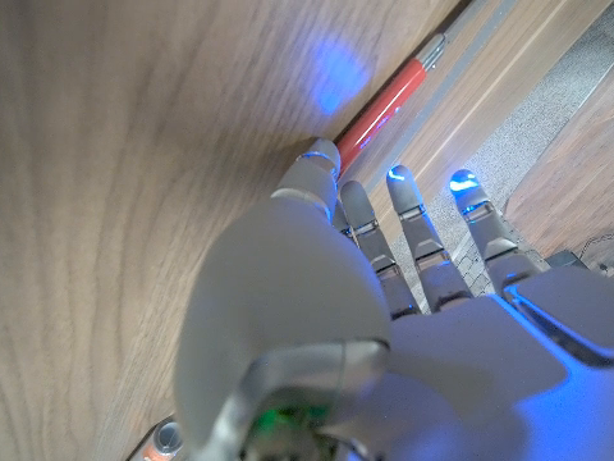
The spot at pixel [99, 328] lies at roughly 0.144 meters from the camera.
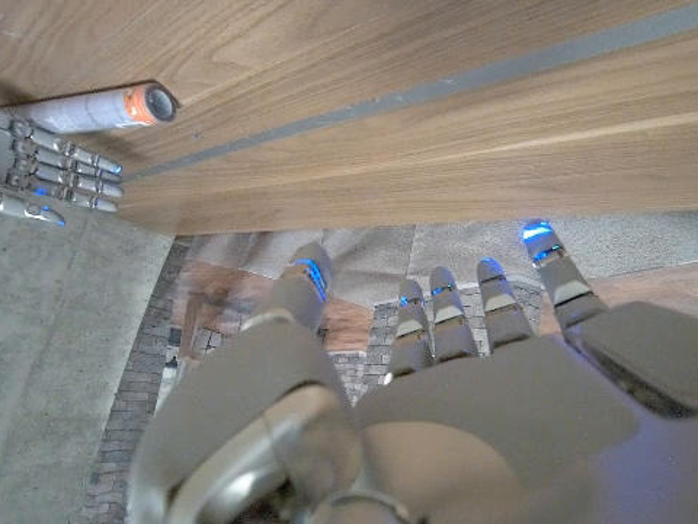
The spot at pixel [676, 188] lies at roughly 0.353 meters from the camera.
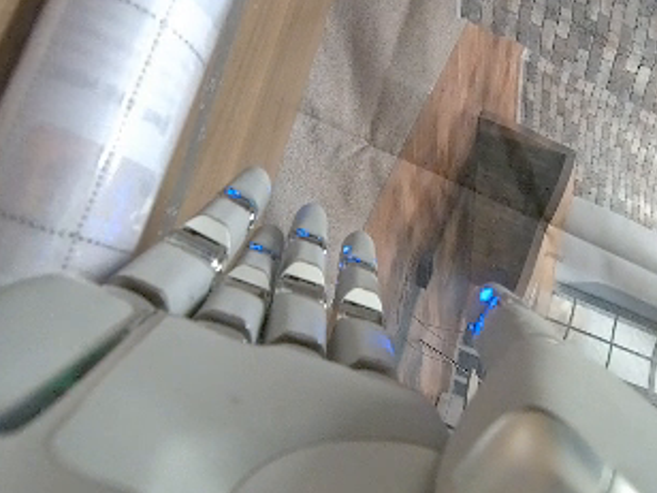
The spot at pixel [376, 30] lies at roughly 0.538 meters from the camera.
